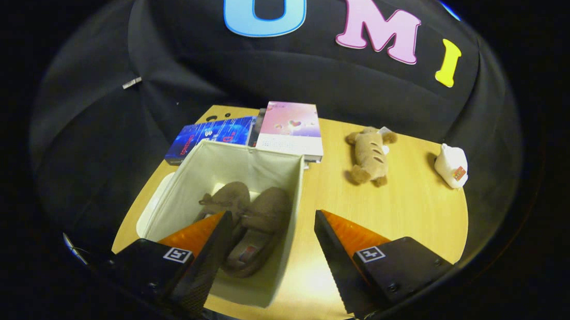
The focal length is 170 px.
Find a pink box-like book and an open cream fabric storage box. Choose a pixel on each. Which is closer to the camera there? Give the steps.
Pink box-like book: at (291, 129), depth ≈ 42.8 cm
Open cream fabric storage box: at (185, 191), depth ≈ 25.8 cm
Depths: 25.8 < 42.8
Closer to the camera: open cream fabric storage box
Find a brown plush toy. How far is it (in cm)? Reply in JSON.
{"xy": [370, 156], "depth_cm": 40.8}
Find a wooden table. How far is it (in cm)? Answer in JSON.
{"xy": [397, 209], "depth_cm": 34.3}
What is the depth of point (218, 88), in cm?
66.7
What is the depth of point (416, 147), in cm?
51.2
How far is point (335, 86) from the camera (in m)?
0.581
